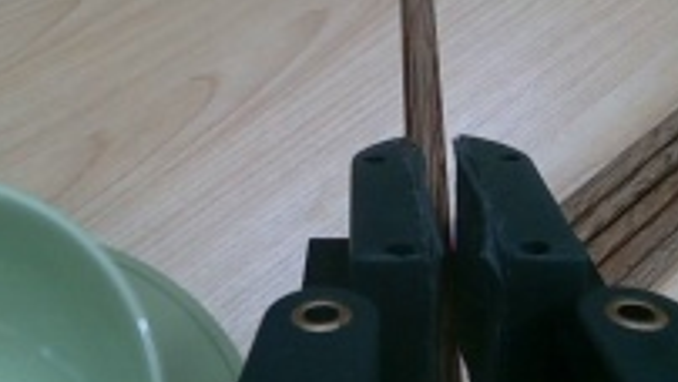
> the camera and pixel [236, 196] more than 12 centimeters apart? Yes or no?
Yes
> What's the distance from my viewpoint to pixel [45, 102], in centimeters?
24.5 centimeters
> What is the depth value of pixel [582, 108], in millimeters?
247 millimeters
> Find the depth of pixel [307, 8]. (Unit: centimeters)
26.9 centimeters
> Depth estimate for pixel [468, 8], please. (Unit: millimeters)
271 millimeters
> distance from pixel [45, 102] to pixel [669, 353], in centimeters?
22.5 centimeters
